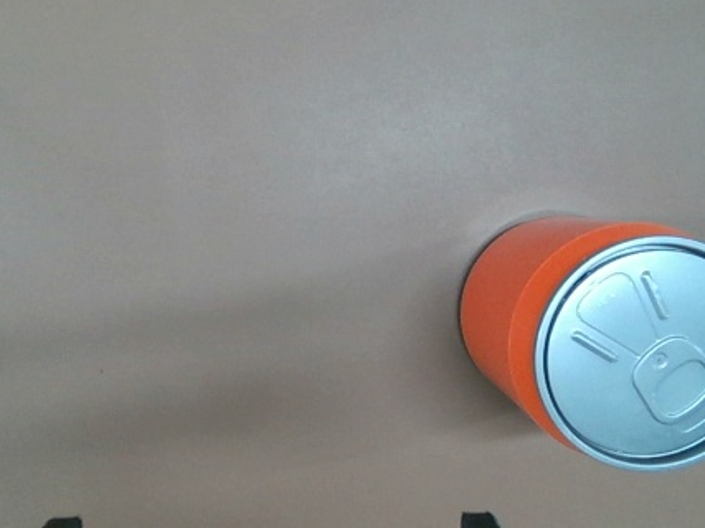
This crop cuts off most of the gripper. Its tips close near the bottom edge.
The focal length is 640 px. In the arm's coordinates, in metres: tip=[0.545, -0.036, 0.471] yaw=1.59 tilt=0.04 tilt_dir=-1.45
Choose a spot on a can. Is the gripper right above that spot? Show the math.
Can: at (626, 334)
Going straight down, the gripper lands at: (319, 294)
Error right in the picture ≈ 0.215 m
Error up in the picture ≈ -0.004 m
Picture right, in the arm's axes = (cos(yaw), sin(yaw)) = (cos(1.59), sin(1.59)) = (-0.019, 1.000)
Picture up, in the arm's axes = (-sin(yaw), cos(yaw)) = (-1.000, -0.019)
Move = error right × picture right + error up × picture up = 0.215 × (-0.019, 1.000) + (-0.004) × (-1.000, -0.019) = (0.000, 0.215) m
New position = tip + move = (0.545, -0.036) + (0.000, 0.215) = (0.545, 0.179) m
Distance to move = √(0.000² + 0.215²) = 0.215 m
Lined up (within 0.02 m)? 0.215 ≥ 0.02, so no
